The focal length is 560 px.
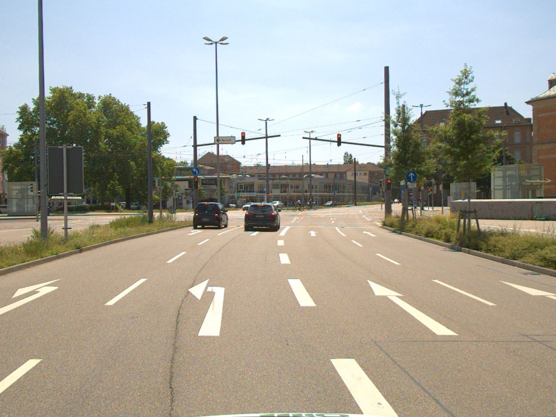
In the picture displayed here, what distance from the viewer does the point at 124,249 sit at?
59.0 ft

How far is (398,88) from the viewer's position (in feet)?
105

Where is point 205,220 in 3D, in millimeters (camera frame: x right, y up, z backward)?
(-4130, -674, -31851)

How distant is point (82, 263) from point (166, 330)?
8162 mm

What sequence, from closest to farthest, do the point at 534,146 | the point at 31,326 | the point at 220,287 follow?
the point at 31,326 → the point at 220,287 → the point at 534,146

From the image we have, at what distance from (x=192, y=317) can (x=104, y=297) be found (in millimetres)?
2164

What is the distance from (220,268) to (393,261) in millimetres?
4870

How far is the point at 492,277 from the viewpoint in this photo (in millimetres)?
12166

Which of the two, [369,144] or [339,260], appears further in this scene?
[369,144]

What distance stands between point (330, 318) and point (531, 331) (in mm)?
2530

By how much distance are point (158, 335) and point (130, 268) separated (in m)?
6.81

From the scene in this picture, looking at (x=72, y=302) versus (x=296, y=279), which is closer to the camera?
(x=72, y=302)

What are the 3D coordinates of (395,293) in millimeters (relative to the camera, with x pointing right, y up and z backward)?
(2074, -1422, -9933)

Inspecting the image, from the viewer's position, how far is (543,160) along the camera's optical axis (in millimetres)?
57184

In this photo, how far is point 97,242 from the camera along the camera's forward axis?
18.9 m

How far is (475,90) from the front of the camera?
20.8m

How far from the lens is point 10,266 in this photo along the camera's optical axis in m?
12.6

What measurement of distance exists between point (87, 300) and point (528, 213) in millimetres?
34805

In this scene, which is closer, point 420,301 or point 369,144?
point 420,301

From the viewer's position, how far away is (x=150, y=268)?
13.2 metres

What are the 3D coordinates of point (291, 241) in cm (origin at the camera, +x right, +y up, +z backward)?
(55, -126, -2238)

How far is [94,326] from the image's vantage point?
699 centimetres

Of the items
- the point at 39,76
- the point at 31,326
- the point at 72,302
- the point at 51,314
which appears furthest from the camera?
the point at 39,76
